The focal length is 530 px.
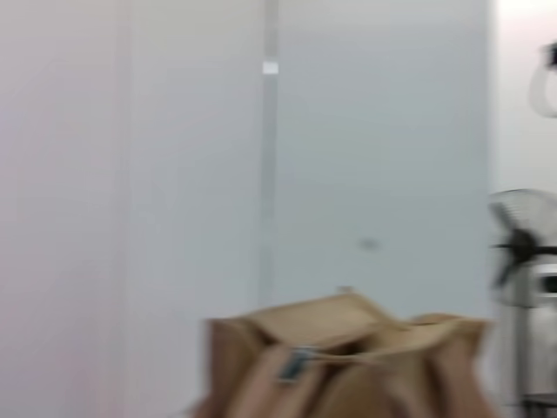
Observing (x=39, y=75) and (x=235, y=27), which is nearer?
(x=39, y=75)

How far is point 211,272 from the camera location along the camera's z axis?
94.1cm

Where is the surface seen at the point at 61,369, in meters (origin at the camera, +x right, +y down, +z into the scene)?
(-0.247, 0.186, 0.627)

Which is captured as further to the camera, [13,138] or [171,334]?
[171,334]

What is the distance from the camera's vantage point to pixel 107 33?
26.25 inches

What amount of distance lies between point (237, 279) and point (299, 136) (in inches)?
11.90

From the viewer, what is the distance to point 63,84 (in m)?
0.604

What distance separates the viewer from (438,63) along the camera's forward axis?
0.921 m

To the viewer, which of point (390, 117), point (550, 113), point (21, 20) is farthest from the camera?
point (550, 113)

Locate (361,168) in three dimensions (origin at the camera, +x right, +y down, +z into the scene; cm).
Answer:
(16.2, -7.8, 96.6)

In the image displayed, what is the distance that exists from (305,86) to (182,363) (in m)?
0.549

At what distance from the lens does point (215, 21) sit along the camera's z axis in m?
0.913

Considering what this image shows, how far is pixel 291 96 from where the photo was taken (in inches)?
40.28

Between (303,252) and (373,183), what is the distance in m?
0.186

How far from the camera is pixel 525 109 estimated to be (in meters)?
2.358

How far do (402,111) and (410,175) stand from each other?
114mm

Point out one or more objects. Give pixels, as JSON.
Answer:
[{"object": "fan", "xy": [522, 252]}, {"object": "bag", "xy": [348, 367]}]

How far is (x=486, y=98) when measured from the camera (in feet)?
2.935
